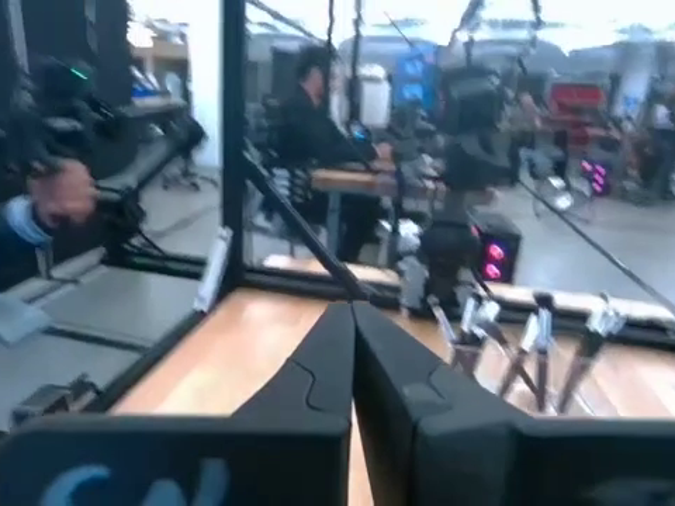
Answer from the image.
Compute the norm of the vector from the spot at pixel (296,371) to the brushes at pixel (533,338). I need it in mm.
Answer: 550mm
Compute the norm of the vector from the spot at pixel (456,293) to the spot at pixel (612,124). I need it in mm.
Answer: 4437mm
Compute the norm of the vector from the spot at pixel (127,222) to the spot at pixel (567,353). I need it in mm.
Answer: 776mm
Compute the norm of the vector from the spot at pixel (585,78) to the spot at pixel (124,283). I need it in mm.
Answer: 4228mm
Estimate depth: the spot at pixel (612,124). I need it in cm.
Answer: 432.3cm
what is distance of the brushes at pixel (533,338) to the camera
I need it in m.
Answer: 0.558m
